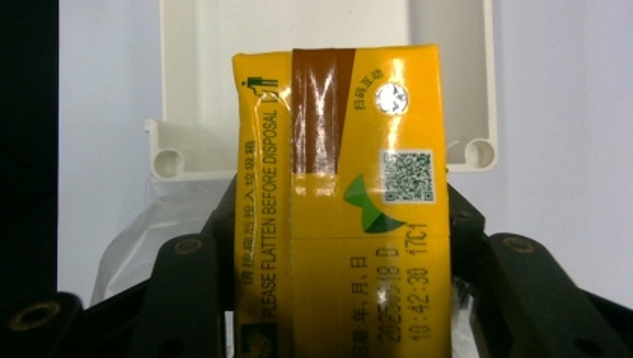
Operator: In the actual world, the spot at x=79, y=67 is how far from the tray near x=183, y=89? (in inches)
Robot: 3.7
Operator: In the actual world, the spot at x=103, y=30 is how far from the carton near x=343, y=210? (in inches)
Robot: 11.5
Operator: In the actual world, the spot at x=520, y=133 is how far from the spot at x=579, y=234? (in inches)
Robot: 3.6
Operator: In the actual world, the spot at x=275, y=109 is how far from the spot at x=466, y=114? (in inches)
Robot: 6.4
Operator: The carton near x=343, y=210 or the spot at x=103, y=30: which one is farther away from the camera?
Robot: spot at x=103, y=30
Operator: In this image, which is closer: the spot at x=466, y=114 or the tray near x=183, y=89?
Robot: spot at x=466, y=114
